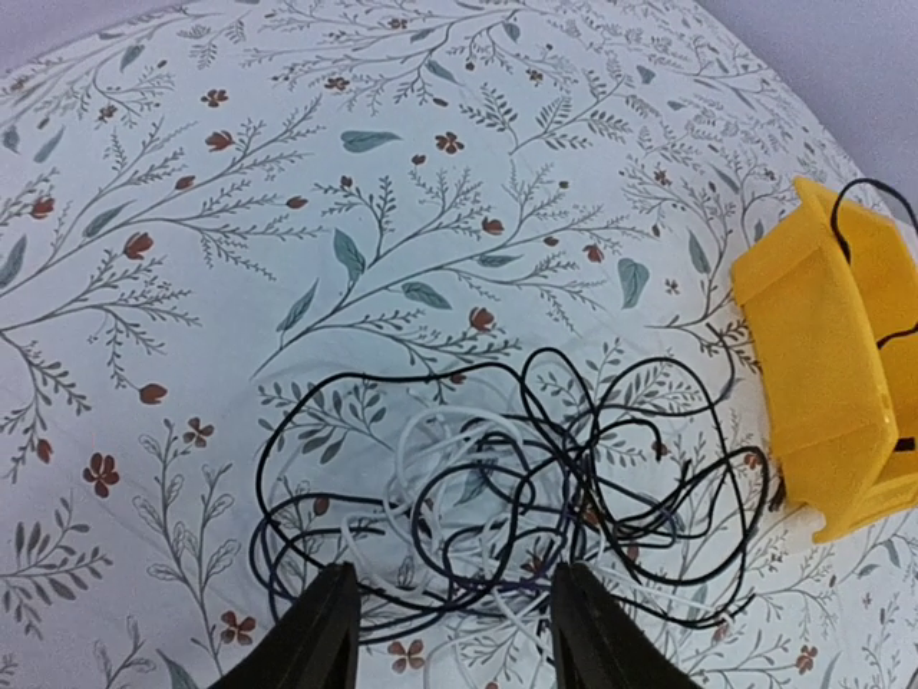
Is the outer yellow bin at column 842, row 395 less than 0.1 m from where the fingers end? Answer yes or no.
No.

